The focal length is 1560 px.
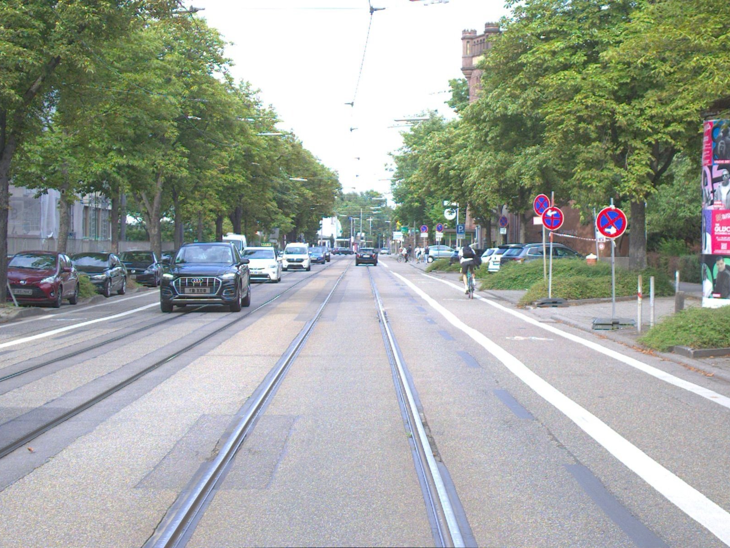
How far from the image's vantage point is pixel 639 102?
4105 centimetres

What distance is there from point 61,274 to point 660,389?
26.7 metres

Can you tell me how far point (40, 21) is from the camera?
35.6 metres

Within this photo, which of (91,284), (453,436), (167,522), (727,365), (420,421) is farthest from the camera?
(91,284)

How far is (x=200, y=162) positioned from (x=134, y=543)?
57323 mm

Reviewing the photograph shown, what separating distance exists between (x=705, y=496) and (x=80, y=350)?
14344mm

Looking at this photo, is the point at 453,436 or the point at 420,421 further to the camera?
the point at 420,421

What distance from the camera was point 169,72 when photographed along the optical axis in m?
56.8

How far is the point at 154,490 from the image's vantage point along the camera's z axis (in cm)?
966

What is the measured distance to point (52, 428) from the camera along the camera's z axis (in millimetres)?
12752

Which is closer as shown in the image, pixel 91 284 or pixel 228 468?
pixel 228 468

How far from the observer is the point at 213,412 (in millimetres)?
14087

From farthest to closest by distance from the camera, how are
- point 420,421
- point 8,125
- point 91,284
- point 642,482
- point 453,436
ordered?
point 91,284, point 8,125, point 420,421, point 453,436, point 642,482

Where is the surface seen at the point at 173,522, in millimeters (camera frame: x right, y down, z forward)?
(-1039, 1338, 8495)

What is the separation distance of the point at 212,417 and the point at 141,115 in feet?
116

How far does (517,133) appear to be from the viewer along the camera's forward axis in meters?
71.3

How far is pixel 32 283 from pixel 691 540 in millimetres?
34534

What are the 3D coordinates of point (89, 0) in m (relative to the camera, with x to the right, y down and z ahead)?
(-6.05, -5.96, 34.30)

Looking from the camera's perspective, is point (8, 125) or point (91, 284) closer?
point (8, 125)

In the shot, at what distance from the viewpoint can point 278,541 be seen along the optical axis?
318 inches

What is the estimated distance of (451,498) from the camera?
9377 millimetres

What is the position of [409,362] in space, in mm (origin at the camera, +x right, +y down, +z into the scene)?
(589, 1168, 20746)

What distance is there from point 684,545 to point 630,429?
536 cm
